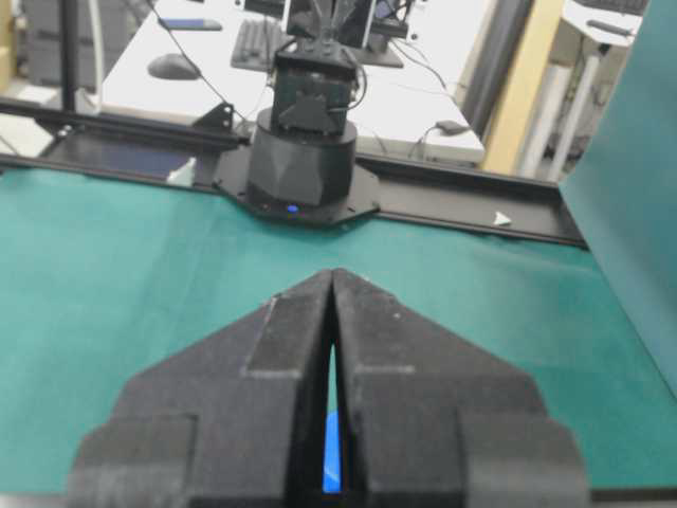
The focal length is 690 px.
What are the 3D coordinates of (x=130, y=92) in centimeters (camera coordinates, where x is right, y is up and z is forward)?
(-31.2, 26.2, 105.4)

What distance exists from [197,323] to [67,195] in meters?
0.26

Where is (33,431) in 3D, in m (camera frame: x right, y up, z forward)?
(-0.202, -0.112, 0.461)

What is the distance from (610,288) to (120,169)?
1.896 feet

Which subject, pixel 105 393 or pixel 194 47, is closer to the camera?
pixel 105 393

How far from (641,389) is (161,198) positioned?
20.71 inches

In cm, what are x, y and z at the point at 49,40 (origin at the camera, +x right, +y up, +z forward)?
(-109.5, 85.6, 263.7)

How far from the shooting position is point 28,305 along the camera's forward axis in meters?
0.57

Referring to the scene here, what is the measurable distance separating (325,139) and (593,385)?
350 millimetres

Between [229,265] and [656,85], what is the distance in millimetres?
435

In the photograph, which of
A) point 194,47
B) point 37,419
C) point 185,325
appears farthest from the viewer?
point 194,47

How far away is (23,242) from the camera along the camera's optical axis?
0.65 m

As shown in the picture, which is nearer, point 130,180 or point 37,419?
point 37,419

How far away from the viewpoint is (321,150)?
0.70 meters

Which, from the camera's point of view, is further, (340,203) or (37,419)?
(340,203)

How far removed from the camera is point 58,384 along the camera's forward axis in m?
0.50

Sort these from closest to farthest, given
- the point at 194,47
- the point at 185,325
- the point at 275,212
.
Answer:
1. the point at 185,325
2. the point at 275,212
3. the point at 194,47

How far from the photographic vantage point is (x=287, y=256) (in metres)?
0.70

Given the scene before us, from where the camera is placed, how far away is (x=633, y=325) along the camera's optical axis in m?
0.69

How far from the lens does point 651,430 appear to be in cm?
56.6

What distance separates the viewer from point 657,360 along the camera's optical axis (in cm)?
64.4

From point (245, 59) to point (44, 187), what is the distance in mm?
630

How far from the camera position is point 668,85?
0.61 m
